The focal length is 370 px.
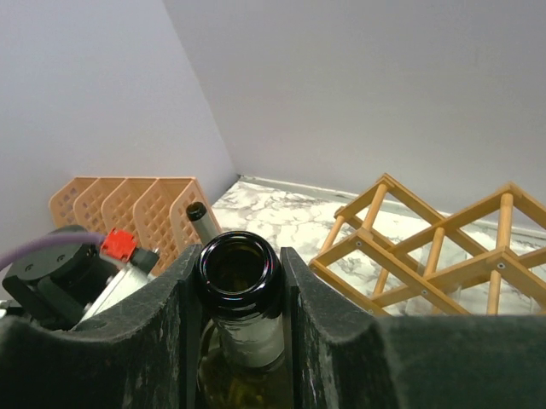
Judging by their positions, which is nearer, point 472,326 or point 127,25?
point 472,326

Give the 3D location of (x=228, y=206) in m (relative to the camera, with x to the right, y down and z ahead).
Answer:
(-0.123, 0.006, 1.005)

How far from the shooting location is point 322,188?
953 millimetres

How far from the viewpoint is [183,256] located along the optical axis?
5.03 inches

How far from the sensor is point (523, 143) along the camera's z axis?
0.61 metres

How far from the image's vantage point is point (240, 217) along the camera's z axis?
95.4 cm

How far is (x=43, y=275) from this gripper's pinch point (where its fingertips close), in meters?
0.18

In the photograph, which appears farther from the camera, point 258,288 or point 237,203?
point 237,203

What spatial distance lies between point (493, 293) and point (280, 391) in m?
0.46

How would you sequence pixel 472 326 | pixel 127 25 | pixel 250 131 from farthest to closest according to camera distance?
pixel 250 131 > pixel 127 25 > pixel 472 326

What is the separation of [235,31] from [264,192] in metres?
0.41

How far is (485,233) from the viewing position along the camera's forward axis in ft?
2.31

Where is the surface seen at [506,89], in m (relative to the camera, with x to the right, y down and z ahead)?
(0.352, -0.175, 0.569)

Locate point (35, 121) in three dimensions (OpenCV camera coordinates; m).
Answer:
(-0.453, -0.158, 0.682)

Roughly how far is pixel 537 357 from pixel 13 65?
2.690 ft

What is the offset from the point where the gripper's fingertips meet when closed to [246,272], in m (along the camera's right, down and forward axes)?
(0.002, 0.005, -0.012)

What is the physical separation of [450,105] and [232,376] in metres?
0.61

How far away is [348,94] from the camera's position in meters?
0.73

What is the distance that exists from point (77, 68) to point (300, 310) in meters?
0.81

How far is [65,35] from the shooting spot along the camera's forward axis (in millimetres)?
696

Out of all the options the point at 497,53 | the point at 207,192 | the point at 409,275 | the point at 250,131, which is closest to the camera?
the point at 409,275

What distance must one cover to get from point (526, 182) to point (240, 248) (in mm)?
683

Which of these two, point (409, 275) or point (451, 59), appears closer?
point (409, 275)

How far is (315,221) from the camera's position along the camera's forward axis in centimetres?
86.4

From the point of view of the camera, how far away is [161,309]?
0.271ft

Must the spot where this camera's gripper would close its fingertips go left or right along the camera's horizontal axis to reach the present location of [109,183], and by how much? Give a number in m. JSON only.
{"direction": "left", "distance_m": 0.305}

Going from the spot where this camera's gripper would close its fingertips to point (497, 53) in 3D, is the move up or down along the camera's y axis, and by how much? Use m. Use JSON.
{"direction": "up", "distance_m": 0.238}
